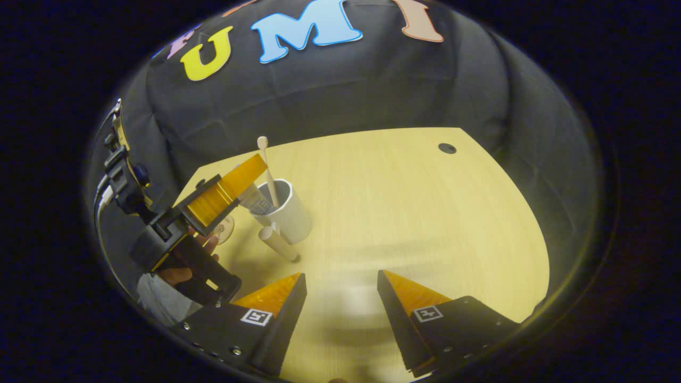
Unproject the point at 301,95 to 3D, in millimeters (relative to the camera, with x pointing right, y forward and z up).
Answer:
(-139, 484, 395)

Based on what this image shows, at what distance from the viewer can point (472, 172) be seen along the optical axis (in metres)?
0.33

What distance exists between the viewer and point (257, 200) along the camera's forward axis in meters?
0.21

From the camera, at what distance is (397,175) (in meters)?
0.36

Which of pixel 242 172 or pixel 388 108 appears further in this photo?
pixel 388 108

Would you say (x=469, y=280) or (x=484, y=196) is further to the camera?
(x=484, y=196)

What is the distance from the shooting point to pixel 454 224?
25.5cm

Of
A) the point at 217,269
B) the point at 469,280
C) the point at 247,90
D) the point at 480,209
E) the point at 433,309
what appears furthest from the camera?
the point at 247,90

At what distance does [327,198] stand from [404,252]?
19.7 centimetres

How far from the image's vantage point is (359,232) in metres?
0.29

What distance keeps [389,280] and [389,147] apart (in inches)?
16.25

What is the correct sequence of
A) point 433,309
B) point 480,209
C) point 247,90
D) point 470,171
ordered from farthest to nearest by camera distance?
point 247,90, point 470,171, point 480,209, point 433,309

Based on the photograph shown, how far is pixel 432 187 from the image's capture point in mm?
322

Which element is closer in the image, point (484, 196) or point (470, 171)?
point (484, 196)

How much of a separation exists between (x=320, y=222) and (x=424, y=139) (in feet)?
1.34

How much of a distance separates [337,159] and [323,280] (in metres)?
0.34

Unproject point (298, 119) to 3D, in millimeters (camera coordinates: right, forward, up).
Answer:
(-161, 562, 320)

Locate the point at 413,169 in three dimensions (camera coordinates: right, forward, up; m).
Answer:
(0.166, 0.368, 0.069)

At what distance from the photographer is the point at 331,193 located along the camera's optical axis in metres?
0.37

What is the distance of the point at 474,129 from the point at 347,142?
1.719ft

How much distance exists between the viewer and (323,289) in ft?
0.73

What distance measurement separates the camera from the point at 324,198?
0.36 metres

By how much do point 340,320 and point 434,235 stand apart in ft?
0.70
